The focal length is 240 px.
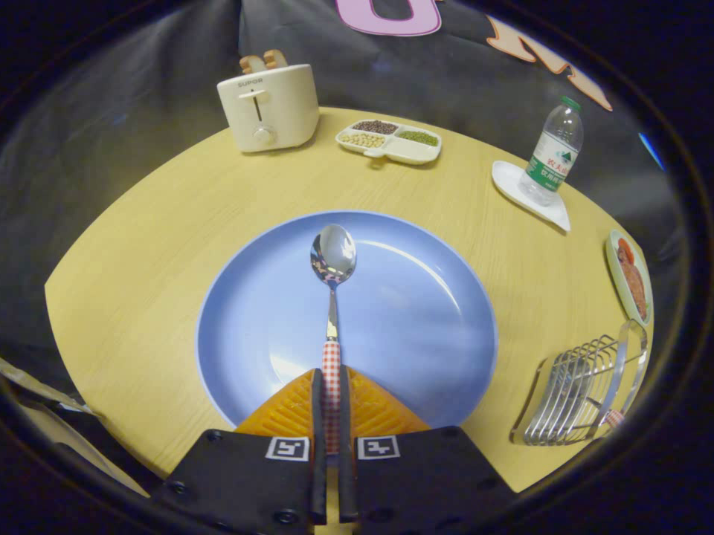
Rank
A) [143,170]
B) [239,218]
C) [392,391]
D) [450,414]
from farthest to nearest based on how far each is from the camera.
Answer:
[143,170] > [239,218] > [392,391] > [450,414]

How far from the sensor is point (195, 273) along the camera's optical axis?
207mm

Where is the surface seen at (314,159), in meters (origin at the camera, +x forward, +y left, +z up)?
(0.327, 0.060, 0.186)

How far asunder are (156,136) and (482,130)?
90.8cm

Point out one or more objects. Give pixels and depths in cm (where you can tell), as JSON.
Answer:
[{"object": "round wooden table", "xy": [149, 245], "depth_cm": 22.9}, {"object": "wire cutlery holder", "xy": [570, 397]}, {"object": "spoon", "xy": [333, 256], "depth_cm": 19.8}, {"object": "cream toaster", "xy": [268, 107], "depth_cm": 25.8}, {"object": "water bottle", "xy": [552, 152]}, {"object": "round blue plate", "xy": [432, 327], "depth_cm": 17.0}]

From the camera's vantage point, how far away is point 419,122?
0.446 metres

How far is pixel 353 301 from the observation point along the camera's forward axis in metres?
0.181

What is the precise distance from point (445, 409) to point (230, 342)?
15.8 centimetres

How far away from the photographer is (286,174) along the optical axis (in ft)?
0.994

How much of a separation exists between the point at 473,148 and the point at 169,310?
550mm

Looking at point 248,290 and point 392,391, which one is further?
point 248,290

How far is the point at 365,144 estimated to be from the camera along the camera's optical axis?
32.6 cm

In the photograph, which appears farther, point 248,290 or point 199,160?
point 199,160

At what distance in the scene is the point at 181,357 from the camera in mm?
155

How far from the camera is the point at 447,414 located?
11.9cm

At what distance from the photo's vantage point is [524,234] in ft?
0.819

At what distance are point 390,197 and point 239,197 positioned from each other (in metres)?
0.189

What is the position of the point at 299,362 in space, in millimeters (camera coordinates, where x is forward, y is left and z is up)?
(148, 38, -73)
